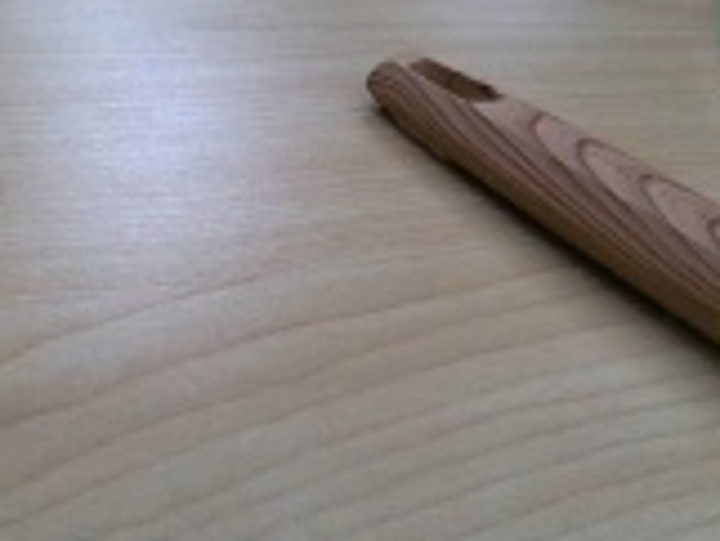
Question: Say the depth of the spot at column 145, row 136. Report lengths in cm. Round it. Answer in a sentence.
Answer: The estimated depth of the spot at column 145, row 136 from the camera is 21 cm.

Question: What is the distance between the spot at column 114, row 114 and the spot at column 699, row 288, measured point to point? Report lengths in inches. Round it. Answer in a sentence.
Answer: The spot at column 699, row 288 lies at a distance from the spot at column 114, row 114 of about 5 in.

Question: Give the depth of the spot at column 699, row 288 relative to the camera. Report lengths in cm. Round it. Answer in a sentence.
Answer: The spot at column 699, row 288 sits 19 cm from the camera.

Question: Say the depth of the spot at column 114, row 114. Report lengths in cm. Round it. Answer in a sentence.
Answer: The spot at column 114, row 114 sits 21 cm from the camera.

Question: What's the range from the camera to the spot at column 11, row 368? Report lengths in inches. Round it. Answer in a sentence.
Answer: The distance between the lens and the spot at column 11, row 368 is 6 in.

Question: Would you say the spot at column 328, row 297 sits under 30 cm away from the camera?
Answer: yes

